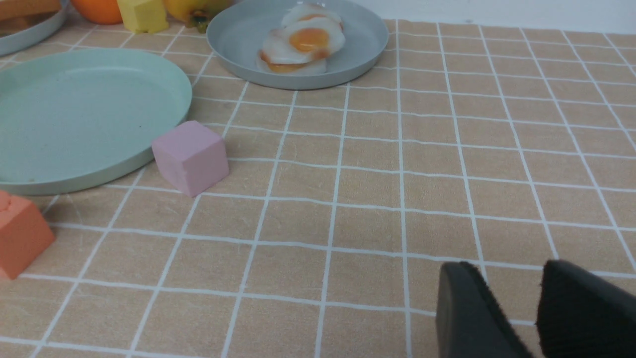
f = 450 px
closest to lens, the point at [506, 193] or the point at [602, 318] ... point at [602, 318]
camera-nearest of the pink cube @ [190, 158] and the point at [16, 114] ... pink cube @ [190, 158]
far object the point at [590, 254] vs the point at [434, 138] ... point at [434, 138]
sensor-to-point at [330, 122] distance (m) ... 0.392
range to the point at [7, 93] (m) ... 0.399
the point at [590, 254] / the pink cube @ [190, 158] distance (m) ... 0.266
